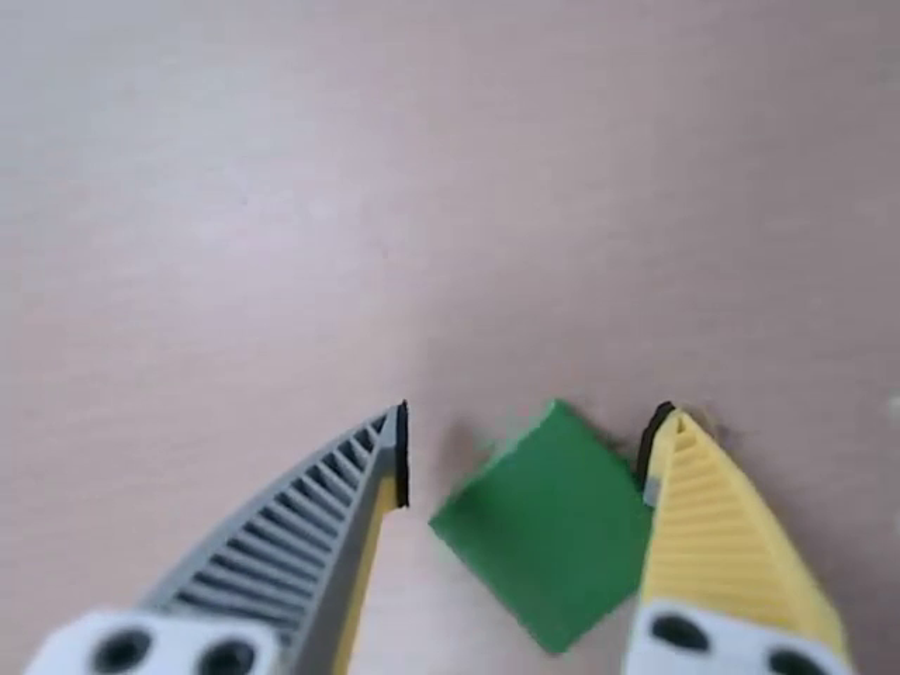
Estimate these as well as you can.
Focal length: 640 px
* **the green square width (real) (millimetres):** 39
